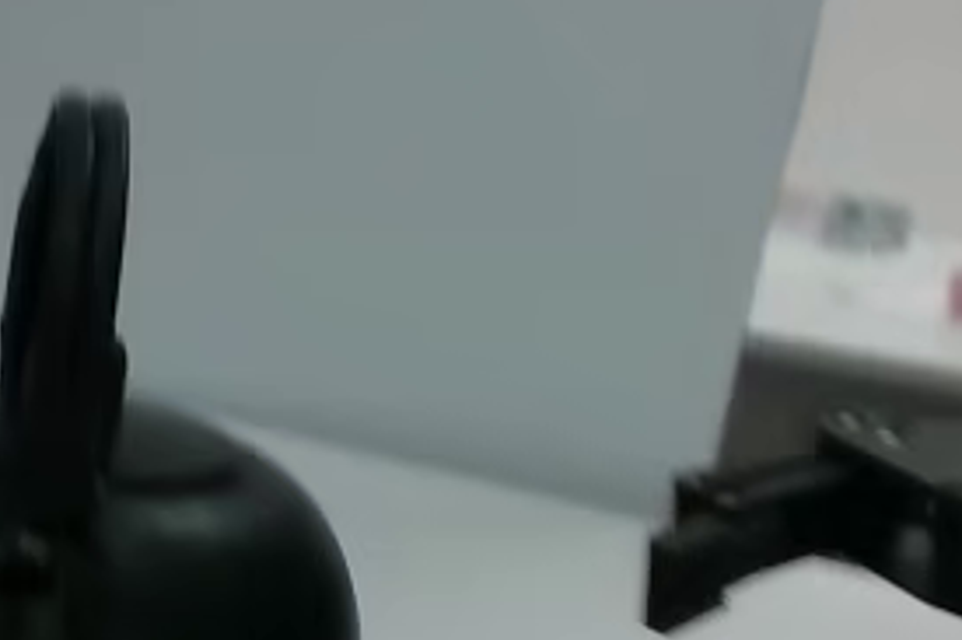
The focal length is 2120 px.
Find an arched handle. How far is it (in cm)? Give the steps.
Location: (64, 365)
Endpoints: (59, 530), (67, 96)
Span in pixels = √((67 − 59)² + (530 − 96)²) = 434 px
Actual span ≈ 8.4 cm
Depth = focal length × actual span ÷ span in pixels = 2120 × 8.4 ÷ 434 = 41.0 cm
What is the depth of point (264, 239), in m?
0.84
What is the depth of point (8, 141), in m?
0.87
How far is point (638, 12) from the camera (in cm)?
78.7
